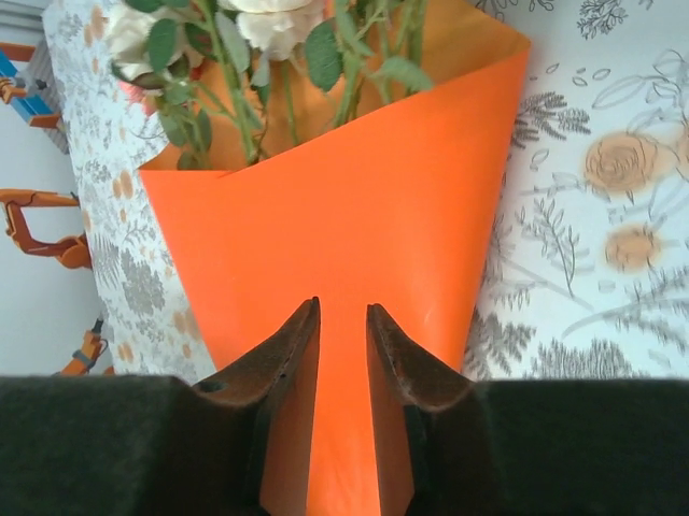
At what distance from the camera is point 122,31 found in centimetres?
31.5

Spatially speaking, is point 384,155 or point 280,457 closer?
point 280,457

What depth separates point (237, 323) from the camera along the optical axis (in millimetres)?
368

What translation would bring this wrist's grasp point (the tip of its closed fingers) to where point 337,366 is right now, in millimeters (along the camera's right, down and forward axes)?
(-4, 55, 135)

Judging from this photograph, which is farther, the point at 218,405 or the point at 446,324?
the point at 446,324

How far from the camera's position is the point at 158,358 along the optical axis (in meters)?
0.624

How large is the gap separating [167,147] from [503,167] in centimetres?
35.2

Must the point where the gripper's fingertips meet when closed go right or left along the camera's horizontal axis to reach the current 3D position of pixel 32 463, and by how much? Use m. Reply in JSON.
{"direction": "left", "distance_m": 0.021}

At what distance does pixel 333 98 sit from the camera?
282mm

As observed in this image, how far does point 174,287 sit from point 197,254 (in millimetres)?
174

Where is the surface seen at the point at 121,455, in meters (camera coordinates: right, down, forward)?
(-0.017, 0.015, 0.031)

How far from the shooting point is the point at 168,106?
386 millimetres

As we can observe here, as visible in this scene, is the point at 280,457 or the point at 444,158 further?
the point at 444,158

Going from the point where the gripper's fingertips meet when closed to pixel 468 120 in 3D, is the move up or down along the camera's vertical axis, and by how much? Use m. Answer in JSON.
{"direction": "up", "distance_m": 0.080}

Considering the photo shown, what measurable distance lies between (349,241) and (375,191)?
38 mm

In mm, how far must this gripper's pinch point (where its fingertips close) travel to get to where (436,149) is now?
94

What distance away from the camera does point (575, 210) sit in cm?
20.4

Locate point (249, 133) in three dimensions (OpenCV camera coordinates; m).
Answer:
(-0.071, -0.090, 0.309)

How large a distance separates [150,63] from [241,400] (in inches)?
13.23

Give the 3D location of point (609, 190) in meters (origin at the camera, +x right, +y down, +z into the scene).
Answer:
(0.121, -0.030, 0.192)

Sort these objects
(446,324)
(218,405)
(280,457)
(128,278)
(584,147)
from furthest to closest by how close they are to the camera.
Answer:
(128,278), (446,324), (584,147), (280,457), (218,405)

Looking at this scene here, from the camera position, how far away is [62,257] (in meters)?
0.782

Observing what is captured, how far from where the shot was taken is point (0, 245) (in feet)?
2.343

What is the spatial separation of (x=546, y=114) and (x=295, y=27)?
166 millimetres

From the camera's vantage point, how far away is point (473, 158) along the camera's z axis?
0.646ft

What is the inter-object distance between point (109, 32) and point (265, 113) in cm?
13.8

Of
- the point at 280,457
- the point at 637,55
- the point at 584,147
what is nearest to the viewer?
the point at 280,457
